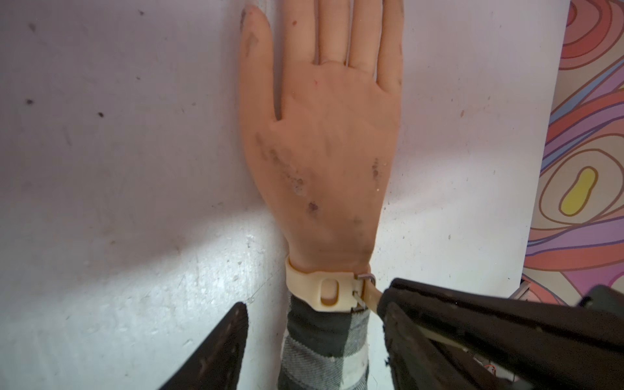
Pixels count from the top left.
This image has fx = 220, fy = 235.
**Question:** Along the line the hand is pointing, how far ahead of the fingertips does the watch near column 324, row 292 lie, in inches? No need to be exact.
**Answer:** 1 in from the fingertips.

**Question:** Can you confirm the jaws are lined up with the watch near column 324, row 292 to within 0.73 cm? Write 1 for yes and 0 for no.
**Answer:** 0

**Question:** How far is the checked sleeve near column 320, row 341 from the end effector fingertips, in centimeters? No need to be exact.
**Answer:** Looks like 4 cm.

